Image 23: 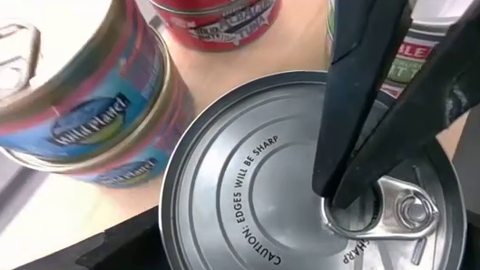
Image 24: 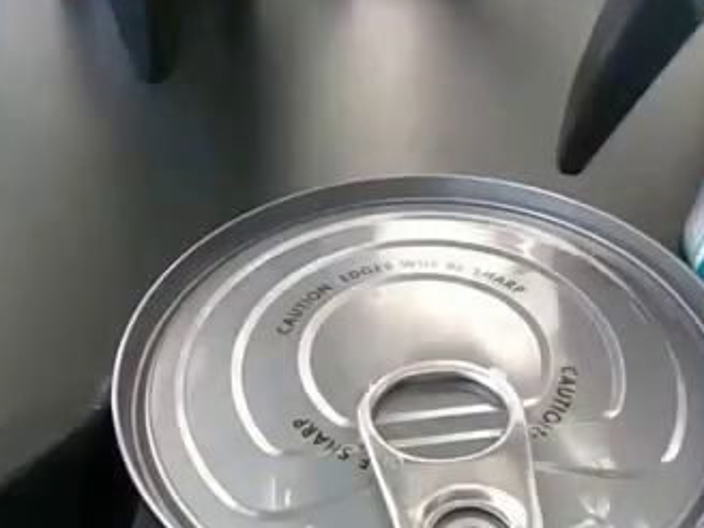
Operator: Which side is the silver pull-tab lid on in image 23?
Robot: left
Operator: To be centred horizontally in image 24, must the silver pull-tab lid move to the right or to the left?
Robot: left
